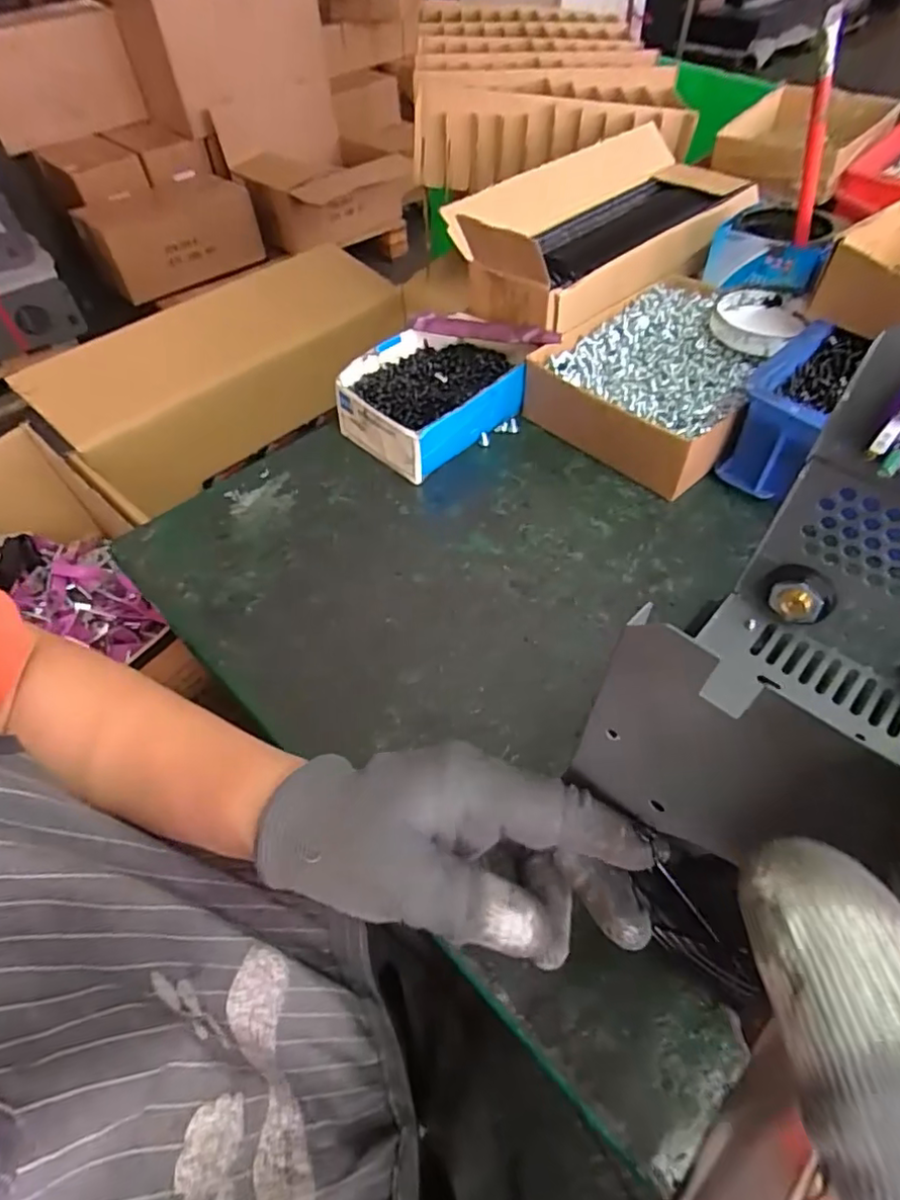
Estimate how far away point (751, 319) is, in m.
0.502
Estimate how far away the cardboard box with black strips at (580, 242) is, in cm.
57.9
